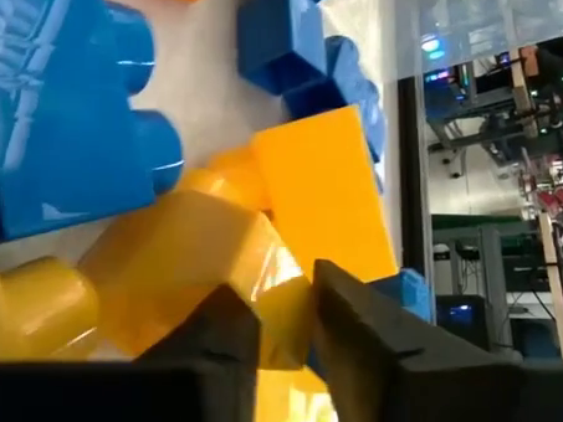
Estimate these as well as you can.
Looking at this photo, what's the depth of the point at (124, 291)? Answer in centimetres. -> 8.8 cm
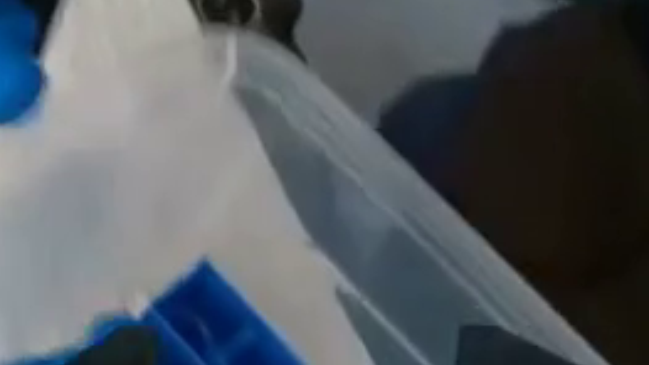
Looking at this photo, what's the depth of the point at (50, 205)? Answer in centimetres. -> 34.6 cm
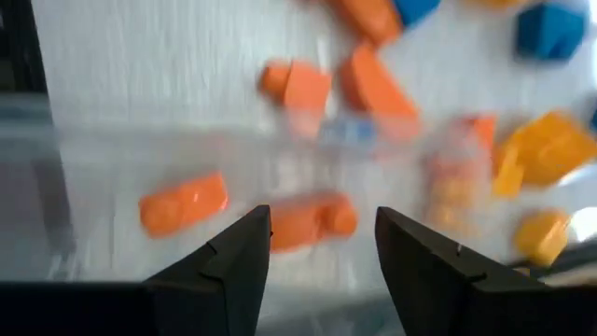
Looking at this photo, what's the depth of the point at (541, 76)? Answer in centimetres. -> 36.2 cm
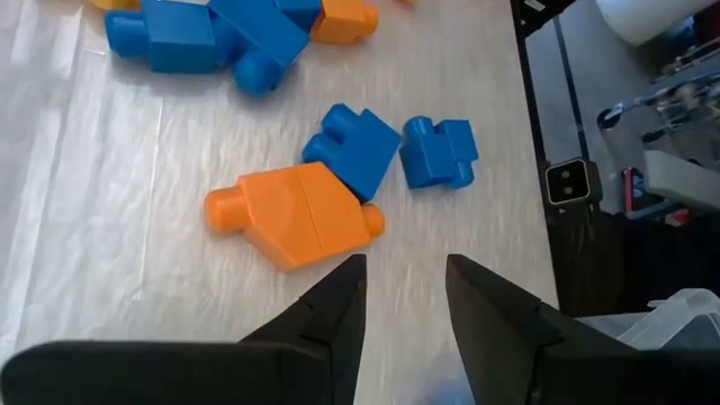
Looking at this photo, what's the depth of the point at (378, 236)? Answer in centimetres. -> 26.8 cm
